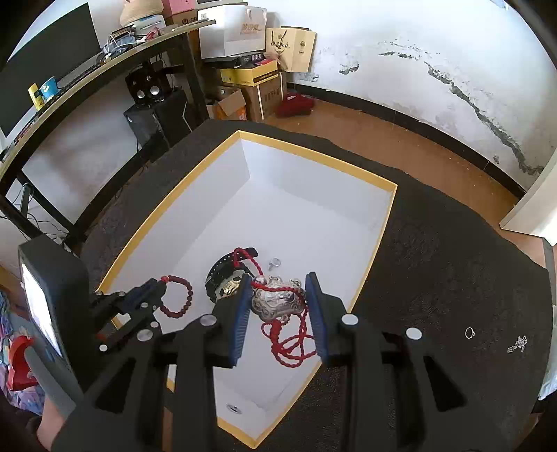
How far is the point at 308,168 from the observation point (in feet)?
0.935

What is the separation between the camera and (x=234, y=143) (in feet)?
0.998

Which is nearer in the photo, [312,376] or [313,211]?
[312,376]

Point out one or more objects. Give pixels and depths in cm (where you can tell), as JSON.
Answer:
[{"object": "dark red bead bracelet", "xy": [179, 298]}, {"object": "small silver ring", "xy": [274, 263]}, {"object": "silver lock pendant", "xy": [278, 300], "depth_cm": 11.5}, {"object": "silver trinket", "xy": [518, 344]}]

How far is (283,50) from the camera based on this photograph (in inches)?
41.47

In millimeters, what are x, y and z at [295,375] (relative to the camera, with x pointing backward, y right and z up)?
(-217, 19, -181)

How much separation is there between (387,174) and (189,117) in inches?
39.33

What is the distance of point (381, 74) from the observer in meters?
1.005

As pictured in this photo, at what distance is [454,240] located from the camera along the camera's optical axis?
0.953 ft

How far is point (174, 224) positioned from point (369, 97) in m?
1.501

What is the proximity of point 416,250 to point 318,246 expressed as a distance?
165 millimetres

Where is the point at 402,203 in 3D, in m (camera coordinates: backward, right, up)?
(-0.340, 0.222, 0.044)

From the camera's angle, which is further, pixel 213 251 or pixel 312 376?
pixel 213 251

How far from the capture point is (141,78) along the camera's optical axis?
64.9cm

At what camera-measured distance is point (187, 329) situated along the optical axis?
71 mm

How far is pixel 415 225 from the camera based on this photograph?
31.4cm

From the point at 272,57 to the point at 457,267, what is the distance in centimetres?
139.9

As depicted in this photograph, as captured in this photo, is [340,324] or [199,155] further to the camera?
[199,155]
